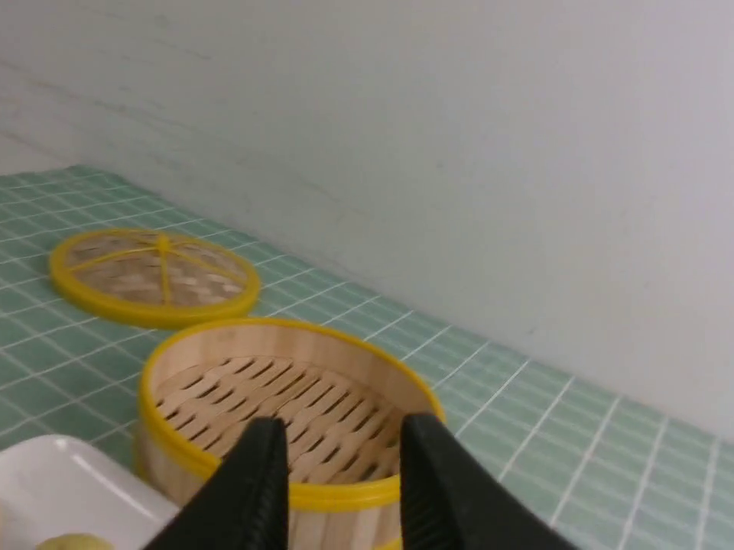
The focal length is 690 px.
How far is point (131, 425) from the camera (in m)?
0.535
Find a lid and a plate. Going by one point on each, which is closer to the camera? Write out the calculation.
Lid: at (153, 279), depth ≈ 71.6 cm
Plate: at (65, 490), depth ≈ 44.6 cm
Depths: 44.6 < 71.6
Answer: plate
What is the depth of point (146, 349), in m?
0.640
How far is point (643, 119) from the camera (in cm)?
66.1
